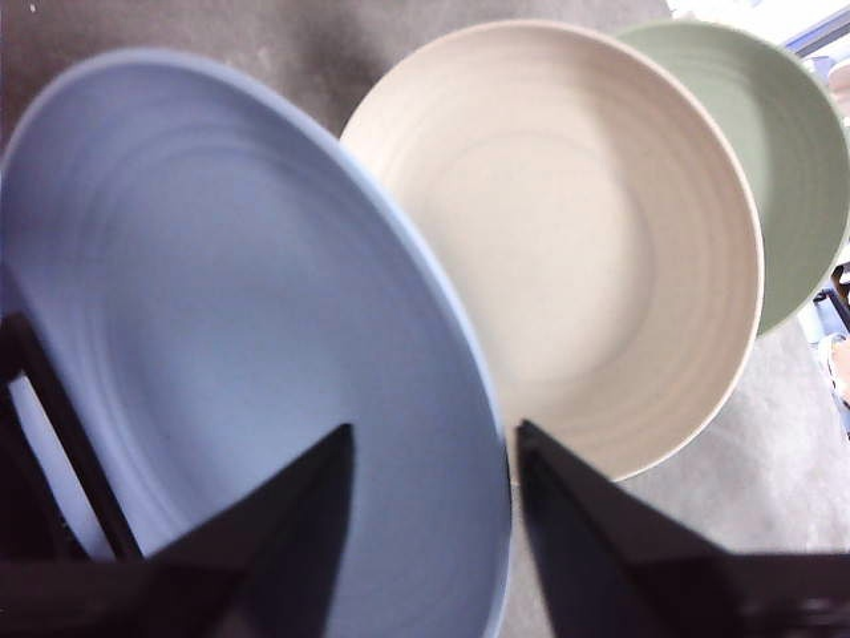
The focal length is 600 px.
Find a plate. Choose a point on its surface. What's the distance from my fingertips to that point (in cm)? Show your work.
Where the fingertips would meet: pixel (439, 464), depth ~ 12.3 cm
Plate: pixel (579, 200), depth ~ 24.1 cm
Ahead = object depth - fingertip depth = 24.1 - 12.3 = 11.8 cm
Right of the fingertips ~ 5.7 cm
Down from the fingertips ~ -7.8 cm
Distance = sqrt(ahead**2 + right**2 + down**2) = sqrt(11.8**2 + 5.7**2 + (-7.8)**2) = 15.3 cm
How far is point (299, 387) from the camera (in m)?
0.164
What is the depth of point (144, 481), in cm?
20.7
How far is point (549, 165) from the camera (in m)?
0.244
